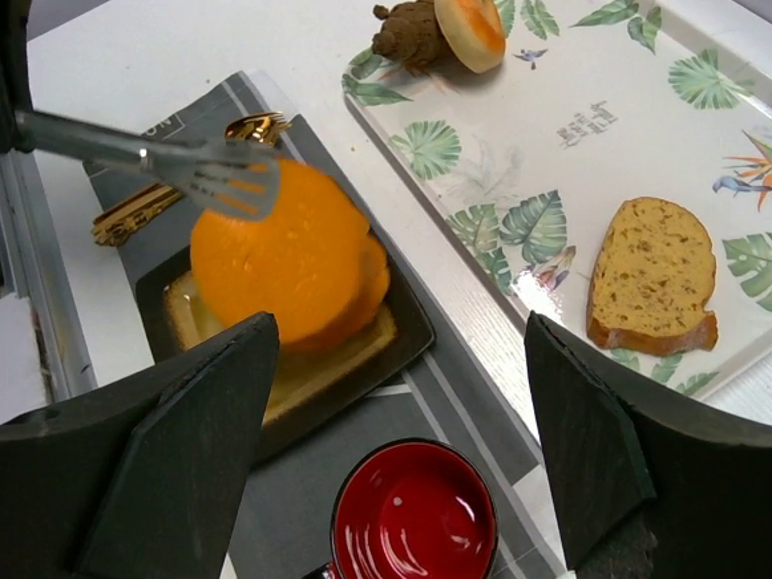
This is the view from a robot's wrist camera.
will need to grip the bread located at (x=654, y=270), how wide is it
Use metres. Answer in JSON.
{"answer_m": 0.082}
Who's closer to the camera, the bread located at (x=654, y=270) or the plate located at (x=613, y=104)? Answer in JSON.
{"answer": "bread"}
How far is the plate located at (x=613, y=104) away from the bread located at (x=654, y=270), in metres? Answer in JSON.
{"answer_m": 0.183}
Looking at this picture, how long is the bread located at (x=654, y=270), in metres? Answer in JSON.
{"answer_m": 0.118}
